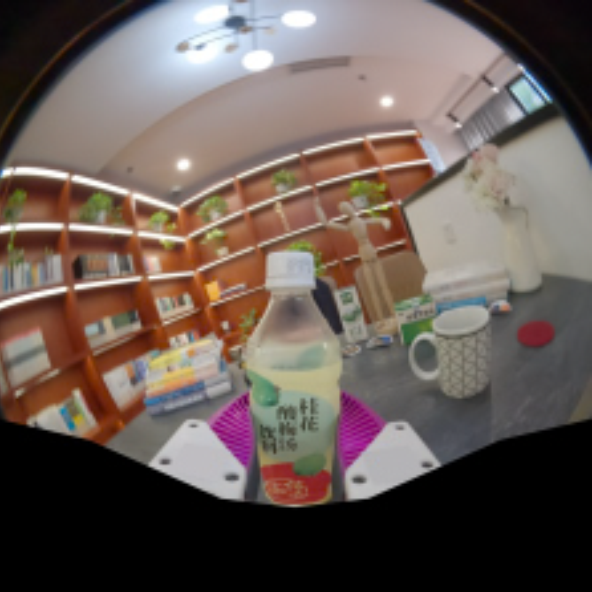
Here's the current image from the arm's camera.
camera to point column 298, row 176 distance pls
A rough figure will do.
2.4 m.

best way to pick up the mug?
Grip it by the handle or around the body and keep it upright in case there's something in it.

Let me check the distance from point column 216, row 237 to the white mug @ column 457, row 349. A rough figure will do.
2.7 m.

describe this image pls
A fisheye wrist view of a drink bottle between white gripper parts at a grey table, with a patterned mug, books, a wooden figure and a vase of flowers nearby and lit wooden bookshelves behind.

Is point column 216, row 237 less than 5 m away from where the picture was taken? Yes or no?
Yes.

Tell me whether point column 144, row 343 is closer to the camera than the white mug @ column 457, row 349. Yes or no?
No.

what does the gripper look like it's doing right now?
It seems to be grasping or about to grasp an item standing between its jaws.

